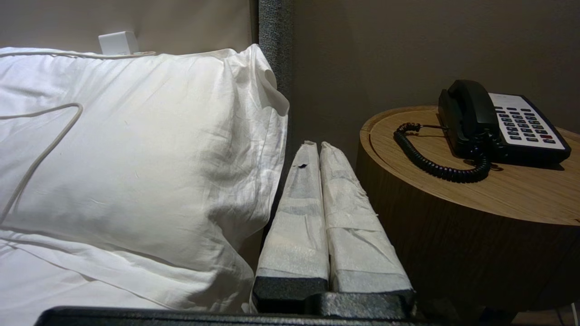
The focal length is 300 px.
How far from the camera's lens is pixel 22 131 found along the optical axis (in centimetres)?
35.7

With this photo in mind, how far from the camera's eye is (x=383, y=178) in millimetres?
431

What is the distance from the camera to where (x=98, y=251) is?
11.38 inches

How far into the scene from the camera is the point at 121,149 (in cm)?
32.3

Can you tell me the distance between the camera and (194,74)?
1.469 ft

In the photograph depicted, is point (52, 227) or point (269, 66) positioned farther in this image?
point (269, 66)

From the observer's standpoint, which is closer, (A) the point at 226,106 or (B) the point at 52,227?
(B) the point at 52,227

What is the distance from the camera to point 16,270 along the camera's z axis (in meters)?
0.274

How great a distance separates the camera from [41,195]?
0.968 ft

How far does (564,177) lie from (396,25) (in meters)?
0.444

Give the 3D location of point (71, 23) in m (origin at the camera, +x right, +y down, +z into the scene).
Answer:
(-0.419, -0.274, 0.551)

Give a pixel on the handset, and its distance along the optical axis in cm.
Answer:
(468, 111), 47.6 cm

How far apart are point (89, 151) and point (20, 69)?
28.4 centimetres

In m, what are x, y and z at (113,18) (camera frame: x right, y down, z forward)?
(-0.333, -0.279, 0.544)

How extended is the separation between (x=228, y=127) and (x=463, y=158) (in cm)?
36.4

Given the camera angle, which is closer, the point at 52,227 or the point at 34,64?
the point at 52,227

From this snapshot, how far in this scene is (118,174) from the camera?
0.302 m

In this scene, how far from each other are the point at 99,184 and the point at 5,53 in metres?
0.394
